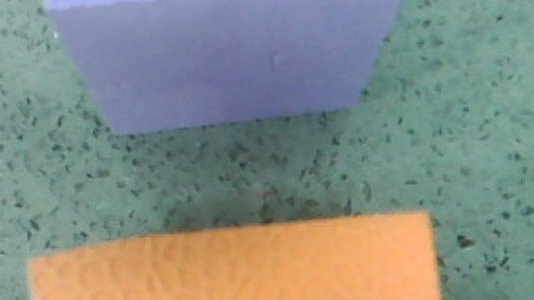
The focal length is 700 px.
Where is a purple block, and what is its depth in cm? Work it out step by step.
Pixel: (192, 22)
Opposite edges: (57, 27), (389, 27)
Apparent size = 389 − 57 = 332 px
Actual size ≈ 5.9 cm
Depth = focal length × actual size ÷ apparent size = 700 × 5.9 ÷ 332 = 12.4 cm
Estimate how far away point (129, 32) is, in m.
0.121
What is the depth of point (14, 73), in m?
0.175
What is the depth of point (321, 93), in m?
0.160
